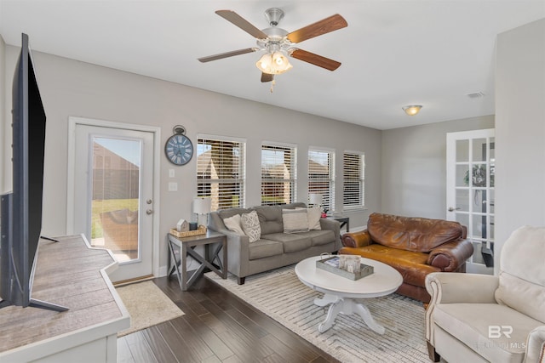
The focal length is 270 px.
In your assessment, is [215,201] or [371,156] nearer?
[215,201]

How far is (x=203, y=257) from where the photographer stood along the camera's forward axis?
395 cm

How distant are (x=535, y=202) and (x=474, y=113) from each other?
13.0 ft

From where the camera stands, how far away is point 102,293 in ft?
3.50

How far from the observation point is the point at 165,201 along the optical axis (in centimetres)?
374

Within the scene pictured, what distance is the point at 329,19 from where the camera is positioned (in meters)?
1.74

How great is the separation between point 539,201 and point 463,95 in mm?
2681

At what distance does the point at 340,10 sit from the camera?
2152 millimetres

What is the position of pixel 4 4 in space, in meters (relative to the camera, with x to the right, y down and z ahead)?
(-2.09, -1.39, 2.11)

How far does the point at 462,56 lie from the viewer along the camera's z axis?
9.66 feet

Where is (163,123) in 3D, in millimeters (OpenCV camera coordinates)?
(-1498, -799, 3717)

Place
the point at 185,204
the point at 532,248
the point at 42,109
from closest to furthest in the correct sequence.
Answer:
1. the point at 42,109
2. the point at 532,248
3. the point at 185,204

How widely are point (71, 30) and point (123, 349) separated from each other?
2.82m

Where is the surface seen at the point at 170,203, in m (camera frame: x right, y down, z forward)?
(-1.43, 0.31, 3.78)

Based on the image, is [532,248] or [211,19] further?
[211,19]

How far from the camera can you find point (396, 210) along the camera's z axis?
705cm

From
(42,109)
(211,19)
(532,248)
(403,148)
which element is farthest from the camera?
(403,148)

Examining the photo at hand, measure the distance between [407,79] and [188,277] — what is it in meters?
4.02

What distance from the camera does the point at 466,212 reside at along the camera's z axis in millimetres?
3826

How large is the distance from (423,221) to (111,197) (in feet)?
13.2

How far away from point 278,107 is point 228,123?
1.15 metres

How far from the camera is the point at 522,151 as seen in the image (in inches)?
91.4

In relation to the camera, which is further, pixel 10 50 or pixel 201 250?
pixel 201 250
